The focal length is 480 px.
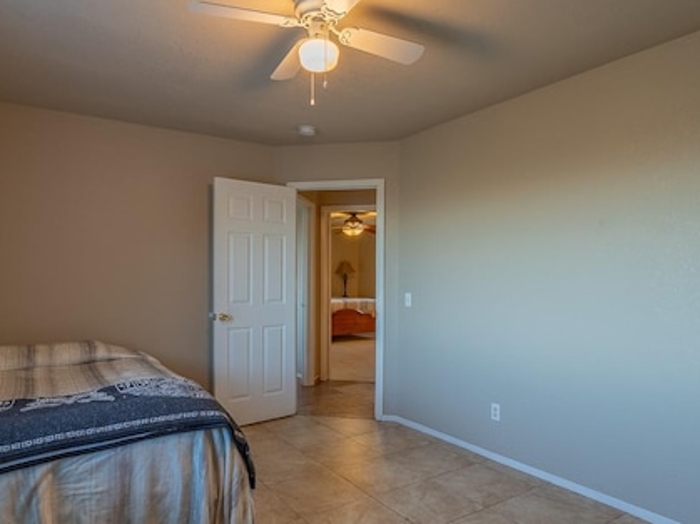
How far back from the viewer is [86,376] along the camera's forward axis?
254cm

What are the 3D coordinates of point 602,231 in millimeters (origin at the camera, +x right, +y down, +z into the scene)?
(1401, -165, 2705)

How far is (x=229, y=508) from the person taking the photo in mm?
1971

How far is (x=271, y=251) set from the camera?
413 centimetres

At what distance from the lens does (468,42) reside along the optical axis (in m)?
2.44

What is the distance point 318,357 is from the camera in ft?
18.7

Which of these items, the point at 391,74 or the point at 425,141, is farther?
the point at 425,141

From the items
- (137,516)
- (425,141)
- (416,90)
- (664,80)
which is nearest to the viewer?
(137,516)

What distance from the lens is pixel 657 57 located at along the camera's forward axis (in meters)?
2.49

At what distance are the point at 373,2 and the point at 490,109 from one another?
153 centimetres

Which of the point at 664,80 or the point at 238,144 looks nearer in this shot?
the point at 664,80

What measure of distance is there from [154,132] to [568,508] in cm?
378

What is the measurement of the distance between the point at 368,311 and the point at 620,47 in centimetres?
757

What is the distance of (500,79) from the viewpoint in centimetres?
288

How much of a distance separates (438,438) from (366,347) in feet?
15.3

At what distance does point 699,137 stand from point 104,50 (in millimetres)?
2951

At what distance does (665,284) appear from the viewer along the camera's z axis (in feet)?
7.97

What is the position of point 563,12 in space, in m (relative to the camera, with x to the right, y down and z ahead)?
(0.93, -1.08, 2.18)

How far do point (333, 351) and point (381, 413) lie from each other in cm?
376

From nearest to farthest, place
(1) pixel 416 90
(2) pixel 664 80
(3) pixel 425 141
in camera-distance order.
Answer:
(2) pixel 664 80
(1) pixel 416 90
(3) pixel 425 141

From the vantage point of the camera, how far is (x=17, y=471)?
5.40 feet

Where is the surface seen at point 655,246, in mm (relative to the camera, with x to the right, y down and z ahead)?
(1557, -74, 2478)

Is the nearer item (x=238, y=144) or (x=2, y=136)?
(x=2, y=136)
